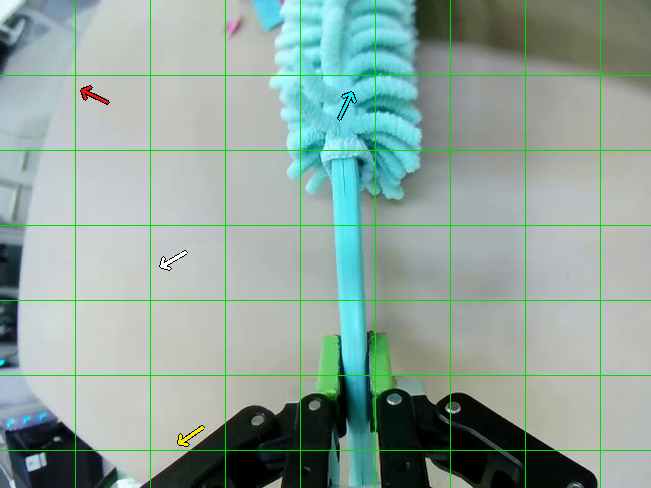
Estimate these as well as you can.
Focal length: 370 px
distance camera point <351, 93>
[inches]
5.4 inches.
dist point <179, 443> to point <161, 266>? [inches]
5.8 inches.
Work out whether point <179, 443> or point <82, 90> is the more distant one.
Point <82, 90>.
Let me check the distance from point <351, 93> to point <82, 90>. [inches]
15.3 inches.
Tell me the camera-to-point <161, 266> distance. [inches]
10.8 inches.
